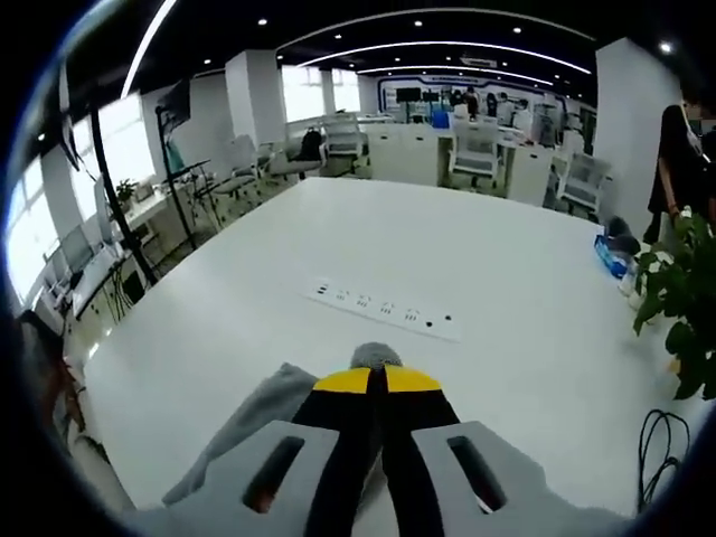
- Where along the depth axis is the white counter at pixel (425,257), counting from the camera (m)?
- 0.48 metres.
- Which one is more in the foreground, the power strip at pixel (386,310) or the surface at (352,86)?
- The power strip at pixel (386,310).
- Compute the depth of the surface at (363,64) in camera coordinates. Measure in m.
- 5.11 metres.
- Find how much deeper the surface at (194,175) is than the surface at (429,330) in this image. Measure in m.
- 1.32 metres.
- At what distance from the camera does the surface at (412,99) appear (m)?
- 4.54 metres.
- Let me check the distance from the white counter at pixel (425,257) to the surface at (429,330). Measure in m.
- 0.18 metres.
